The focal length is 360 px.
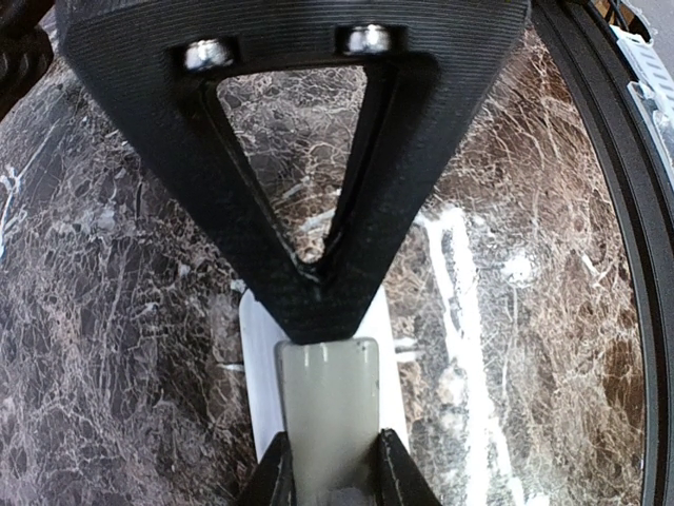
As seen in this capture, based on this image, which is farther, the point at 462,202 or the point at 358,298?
the point at 462,202

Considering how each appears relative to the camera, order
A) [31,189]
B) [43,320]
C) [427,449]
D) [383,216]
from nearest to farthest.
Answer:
[383,216] < [427,449] < [43,320] < [31,189]

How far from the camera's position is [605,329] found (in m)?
0.121

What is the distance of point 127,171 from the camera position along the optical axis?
155 millimetres

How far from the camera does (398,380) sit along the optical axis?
0.397 ft

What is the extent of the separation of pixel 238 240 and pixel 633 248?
0.177 metres

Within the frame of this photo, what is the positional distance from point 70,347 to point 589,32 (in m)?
0.371

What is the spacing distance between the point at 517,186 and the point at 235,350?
0.136 m

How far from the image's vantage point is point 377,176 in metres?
0.061

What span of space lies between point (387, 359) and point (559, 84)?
0.590ft

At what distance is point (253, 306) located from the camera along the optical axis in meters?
0.126

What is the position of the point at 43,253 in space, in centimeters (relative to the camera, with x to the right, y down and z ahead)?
(-14.4, -0.1, 14.4)

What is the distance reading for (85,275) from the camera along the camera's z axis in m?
0.139

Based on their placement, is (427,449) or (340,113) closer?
(427,449)

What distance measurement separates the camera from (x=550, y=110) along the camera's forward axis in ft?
0.515

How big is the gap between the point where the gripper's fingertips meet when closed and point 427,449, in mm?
41

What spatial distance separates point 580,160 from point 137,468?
244 millimetres

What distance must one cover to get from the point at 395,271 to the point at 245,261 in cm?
8.0

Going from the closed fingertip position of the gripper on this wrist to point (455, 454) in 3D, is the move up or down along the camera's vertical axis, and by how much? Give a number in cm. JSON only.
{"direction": "down", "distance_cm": 1.8}

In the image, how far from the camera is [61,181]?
0.157 metres

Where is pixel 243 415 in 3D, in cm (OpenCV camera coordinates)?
(-3.1, 5.8, 11.9)

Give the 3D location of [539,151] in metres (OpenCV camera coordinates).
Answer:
(0.102, -0.050, 0.149)

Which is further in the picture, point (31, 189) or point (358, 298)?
point (31, 189)

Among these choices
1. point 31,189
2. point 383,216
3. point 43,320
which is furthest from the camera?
point 31,189

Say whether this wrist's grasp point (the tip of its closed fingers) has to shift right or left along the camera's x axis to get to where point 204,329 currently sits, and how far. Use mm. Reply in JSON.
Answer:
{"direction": "left", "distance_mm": 49}

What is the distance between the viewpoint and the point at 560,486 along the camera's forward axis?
0.102 meters

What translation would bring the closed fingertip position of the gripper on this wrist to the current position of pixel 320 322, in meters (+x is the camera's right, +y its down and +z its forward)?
(-0.004, -0.039, -0.015)
